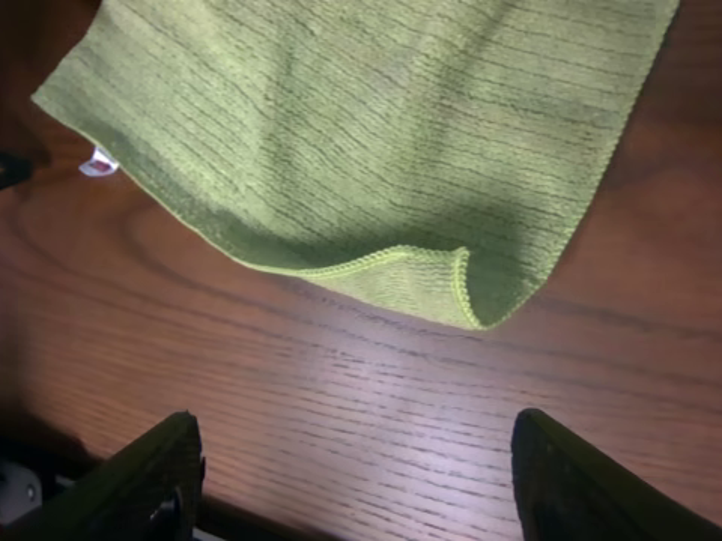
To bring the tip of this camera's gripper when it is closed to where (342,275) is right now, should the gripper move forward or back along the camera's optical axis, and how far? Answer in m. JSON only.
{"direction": "forward", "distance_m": 0.107}

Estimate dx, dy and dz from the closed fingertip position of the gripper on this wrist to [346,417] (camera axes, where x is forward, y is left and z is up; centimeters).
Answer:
(15.8, 0.5, -4.1)

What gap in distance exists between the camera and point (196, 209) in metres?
0.271

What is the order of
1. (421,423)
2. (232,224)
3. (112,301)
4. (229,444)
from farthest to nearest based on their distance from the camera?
(112,301) > (229,444) > (232,224) > (421,423)

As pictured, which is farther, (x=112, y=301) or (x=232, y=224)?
(x=112, y=301)

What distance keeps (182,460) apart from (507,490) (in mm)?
182

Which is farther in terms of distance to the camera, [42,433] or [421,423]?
[42,433]

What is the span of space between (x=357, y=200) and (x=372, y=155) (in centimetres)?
2.3

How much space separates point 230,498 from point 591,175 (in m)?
0.261

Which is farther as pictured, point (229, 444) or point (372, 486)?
point (229, 444)

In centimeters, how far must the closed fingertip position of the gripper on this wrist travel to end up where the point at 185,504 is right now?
3.1

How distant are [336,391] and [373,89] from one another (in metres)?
0.151

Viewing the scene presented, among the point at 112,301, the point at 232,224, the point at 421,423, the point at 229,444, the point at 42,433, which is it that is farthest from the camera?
the point at 42,433

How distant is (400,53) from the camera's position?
0.219 m

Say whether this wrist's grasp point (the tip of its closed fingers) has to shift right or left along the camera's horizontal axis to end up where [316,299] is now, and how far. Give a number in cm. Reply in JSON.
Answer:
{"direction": "left", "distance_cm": 2.1}

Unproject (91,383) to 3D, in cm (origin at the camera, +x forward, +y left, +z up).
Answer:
(33.0, 18.6, -7.8)

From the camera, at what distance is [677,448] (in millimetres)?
194

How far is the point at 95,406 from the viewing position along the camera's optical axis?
33.1cm

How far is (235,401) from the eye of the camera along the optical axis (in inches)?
11.08

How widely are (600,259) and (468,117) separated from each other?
80 mm

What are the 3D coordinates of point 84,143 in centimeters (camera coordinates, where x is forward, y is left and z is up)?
(30.7, 17.7, 8.2)

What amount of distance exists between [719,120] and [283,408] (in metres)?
0.234

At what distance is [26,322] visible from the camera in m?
0.352

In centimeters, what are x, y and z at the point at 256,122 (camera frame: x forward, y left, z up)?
(25.2, 5.4, 7.7)

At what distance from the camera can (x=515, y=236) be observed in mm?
208

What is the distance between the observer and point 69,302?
1.080 ft

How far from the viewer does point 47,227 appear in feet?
1.082
